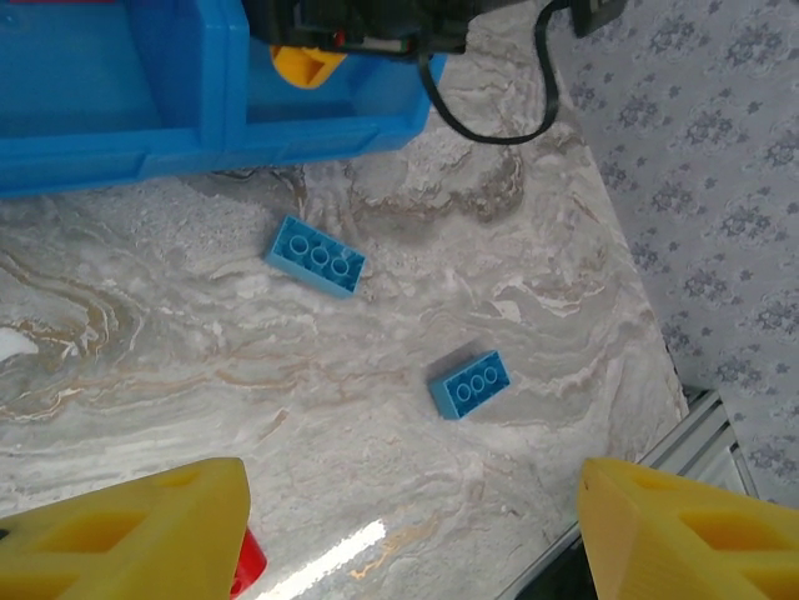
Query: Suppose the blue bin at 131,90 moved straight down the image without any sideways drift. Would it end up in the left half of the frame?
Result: yes
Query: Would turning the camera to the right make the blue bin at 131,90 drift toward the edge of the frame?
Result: yes
